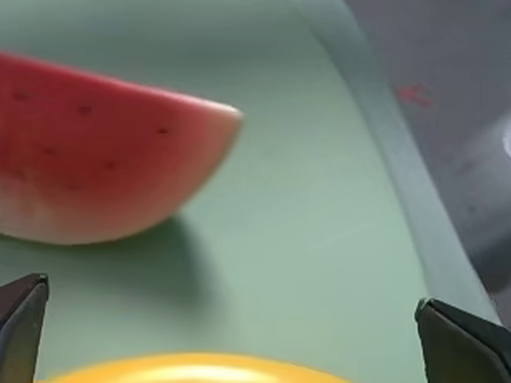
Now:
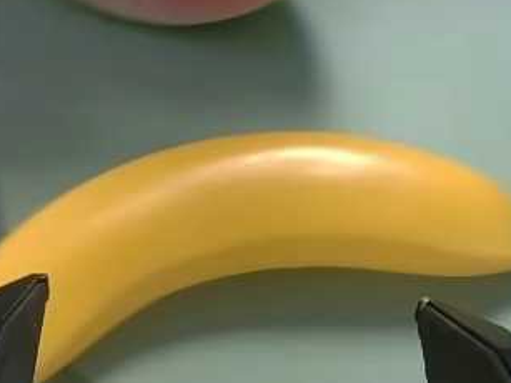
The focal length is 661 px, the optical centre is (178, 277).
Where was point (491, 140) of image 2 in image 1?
[365, 335]
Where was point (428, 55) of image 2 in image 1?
[303, 258]
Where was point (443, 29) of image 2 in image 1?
[314, 233]
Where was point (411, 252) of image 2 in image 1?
out of view
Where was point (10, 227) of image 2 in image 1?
out of view
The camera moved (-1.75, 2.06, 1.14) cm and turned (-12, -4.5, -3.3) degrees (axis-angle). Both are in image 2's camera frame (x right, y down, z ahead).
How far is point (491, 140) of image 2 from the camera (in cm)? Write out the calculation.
Match in image 1: (365, 335)
Lens distortion: small
Corrected for the turn = (365, 335) rotated by (12, 4.5, 3.3) degrees = (423, 208)
Parallax in x = 423 - 491 = -68 px
Pixels from centre = 423 - 178 = 245 px
Depth = (focal length × move right - pixels from centre × move ahead) / parallax = (661 × (-1.75) - 245 × 1.14) / (-68) = (-1156.75 - 279.3) / (-68) = -1436.05 / (-68) = 21.1 cm
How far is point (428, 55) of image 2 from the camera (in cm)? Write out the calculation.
Match in image 1: (303, 258)
Lens distortion: small
Corrected for the turn = (303, 258) rotated by (12, 4.5, 3.3) degrees = (367, 124)
Parallax in y = 124 - 55 = 69 px
Pixels from centre = 124 - 277 = -153 px
Depth = (focal length × move down - pixels from centre × move ahead) / parallax = (661 × 2.06 - (-153) × 1.14) / 69 = (1361.66 - (-174.42)) / 69 = 1536.08 / 69 = 22.3 cm
